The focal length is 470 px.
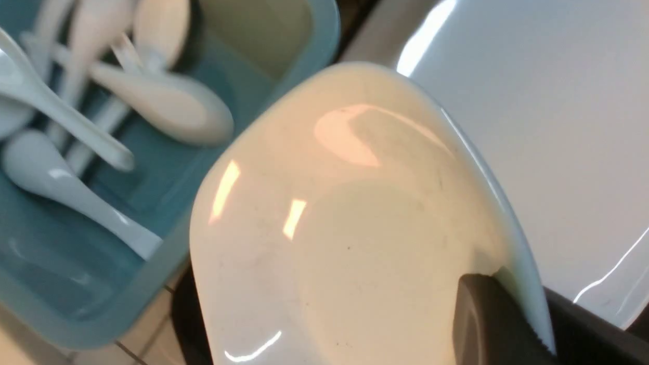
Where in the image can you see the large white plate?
[553,124]

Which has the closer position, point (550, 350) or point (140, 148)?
point (550, 350)

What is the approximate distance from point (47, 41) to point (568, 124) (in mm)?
365

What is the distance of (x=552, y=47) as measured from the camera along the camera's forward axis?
324 millimetres

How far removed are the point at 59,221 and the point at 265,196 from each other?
224 mm

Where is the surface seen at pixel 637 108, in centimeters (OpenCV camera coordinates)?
(20.7, -4.9, 31.3)

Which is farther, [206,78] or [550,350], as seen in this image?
[206,78]

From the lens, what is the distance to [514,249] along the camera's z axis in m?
0.106

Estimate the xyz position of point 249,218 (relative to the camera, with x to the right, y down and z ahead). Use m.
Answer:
(-0.027, 0.013, 0.170)

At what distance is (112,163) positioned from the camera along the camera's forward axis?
0.309 metres

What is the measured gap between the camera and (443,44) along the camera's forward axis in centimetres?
32.9

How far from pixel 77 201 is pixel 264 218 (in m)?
0.203

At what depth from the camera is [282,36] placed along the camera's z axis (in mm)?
295

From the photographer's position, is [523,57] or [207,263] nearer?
[207,263]

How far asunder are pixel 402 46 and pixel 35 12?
276 millimetres

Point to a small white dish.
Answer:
(330, 244)

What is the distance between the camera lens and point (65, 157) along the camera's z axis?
1.074 ft

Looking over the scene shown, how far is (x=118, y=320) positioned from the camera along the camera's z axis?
0.736 feet

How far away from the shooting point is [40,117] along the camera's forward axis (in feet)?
1.101
